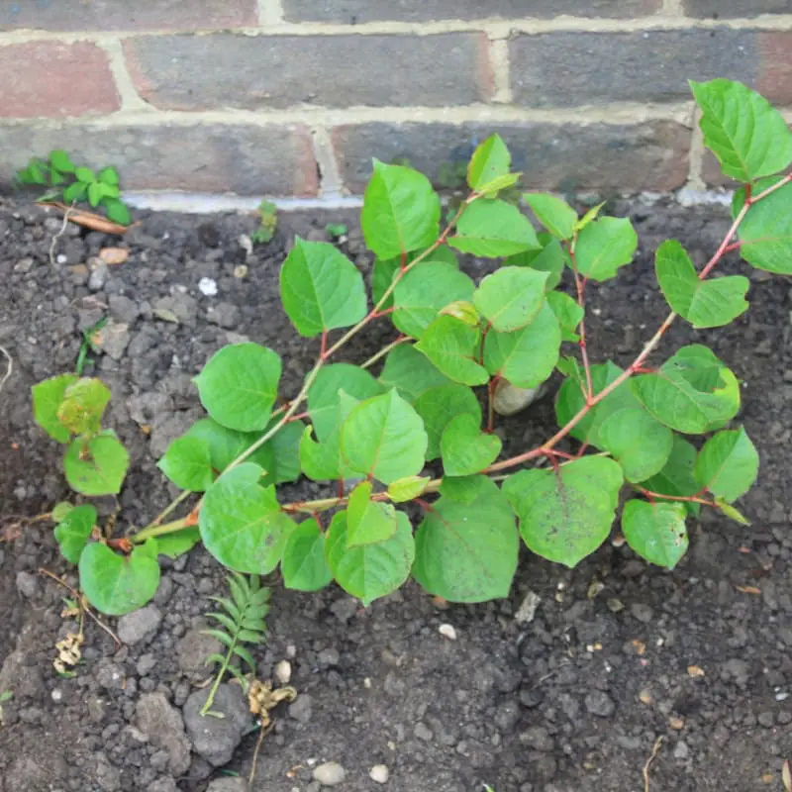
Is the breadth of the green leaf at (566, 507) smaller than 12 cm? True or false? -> True.
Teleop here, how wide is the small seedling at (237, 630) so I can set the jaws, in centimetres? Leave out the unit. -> 3.4
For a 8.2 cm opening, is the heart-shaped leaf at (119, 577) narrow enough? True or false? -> True.
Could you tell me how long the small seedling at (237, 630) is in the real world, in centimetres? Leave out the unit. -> 7.8
